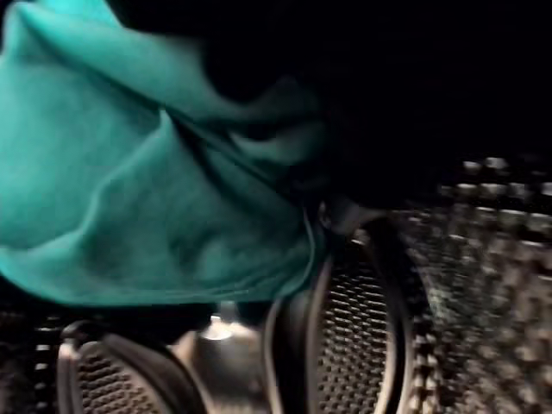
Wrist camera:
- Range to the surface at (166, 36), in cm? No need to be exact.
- roughly 8 cm
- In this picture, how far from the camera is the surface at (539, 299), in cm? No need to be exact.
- roughly 9 cm
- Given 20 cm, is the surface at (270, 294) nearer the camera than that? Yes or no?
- yes
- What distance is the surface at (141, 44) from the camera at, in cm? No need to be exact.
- roughly 8 cm
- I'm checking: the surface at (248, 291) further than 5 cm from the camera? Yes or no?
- yes
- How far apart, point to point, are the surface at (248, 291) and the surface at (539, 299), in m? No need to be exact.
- roughly 0.11 m
